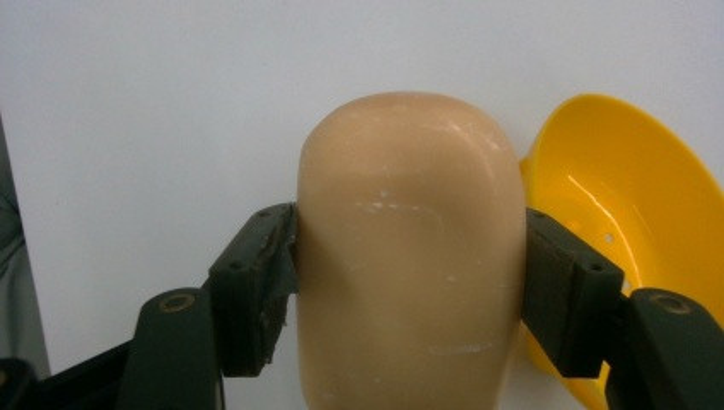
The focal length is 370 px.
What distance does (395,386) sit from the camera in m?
0.085

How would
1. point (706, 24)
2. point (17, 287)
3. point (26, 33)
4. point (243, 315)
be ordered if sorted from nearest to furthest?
point (243, 315) < point (17, 287) < point (26, 33) < point (706, 24)

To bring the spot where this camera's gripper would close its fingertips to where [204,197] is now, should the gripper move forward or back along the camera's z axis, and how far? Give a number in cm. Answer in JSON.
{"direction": "forward", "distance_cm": 6.3}

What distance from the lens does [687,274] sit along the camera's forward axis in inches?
5.84

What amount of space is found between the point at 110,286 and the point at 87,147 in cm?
6.7

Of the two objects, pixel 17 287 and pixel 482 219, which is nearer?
pixel 482 219

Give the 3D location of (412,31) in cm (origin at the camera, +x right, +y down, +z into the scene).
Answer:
(2.8, -9.3, 19.8)

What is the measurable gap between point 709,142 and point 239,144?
0.246 meters

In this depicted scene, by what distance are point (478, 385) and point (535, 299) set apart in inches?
0.95

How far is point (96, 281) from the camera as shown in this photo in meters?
0.166

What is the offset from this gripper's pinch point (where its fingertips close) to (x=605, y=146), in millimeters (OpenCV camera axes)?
(91, -33, 38)

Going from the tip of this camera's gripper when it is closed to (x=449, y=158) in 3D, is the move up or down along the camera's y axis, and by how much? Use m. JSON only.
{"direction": "up", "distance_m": 0.018}

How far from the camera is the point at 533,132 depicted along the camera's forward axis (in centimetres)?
19.2

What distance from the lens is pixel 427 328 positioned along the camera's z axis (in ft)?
0.270

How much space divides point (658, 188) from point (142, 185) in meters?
0.226

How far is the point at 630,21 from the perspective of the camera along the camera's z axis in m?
0.207

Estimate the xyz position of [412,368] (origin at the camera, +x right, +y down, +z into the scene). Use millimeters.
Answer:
(12, 37, 84)

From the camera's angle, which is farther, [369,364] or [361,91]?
[361,91]

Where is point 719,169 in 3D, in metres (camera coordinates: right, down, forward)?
(0.190, -0.019, 0.195)

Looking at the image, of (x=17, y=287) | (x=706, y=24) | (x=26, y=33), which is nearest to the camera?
(x=17, y=287)

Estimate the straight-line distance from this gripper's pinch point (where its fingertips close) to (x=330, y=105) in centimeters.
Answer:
9.8

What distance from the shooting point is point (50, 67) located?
18.2 cm

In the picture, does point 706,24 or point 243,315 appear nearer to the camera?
point 243,315

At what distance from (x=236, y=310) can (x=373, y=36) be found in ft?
0.562

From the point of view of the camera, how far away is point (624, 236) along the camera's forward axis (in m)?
0.162

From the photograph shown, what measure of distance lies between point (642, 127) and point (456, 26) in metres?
0.105

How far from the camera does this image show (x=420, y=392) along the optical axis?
0.278 ft
